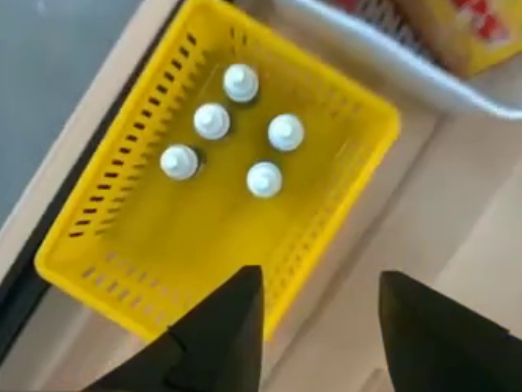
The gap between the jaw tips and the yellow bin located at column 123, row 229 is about 20.5 cm.
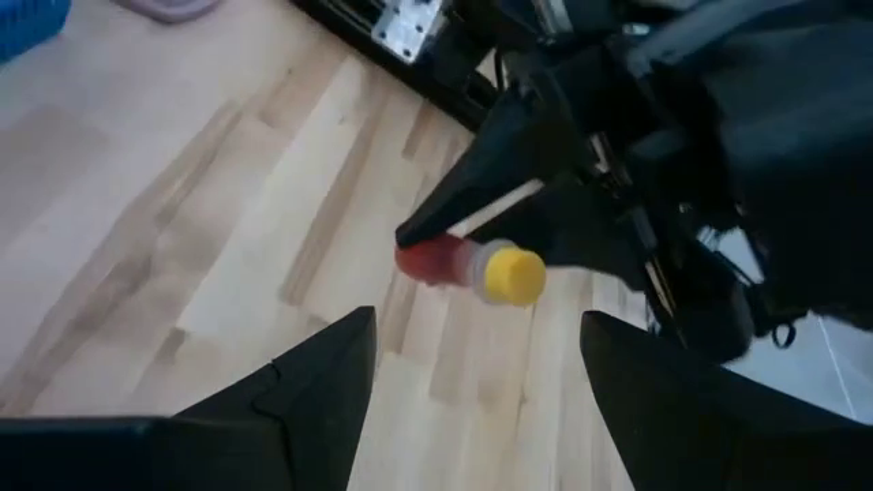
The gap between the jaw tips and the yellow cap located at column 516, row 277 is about 1.9 cm.
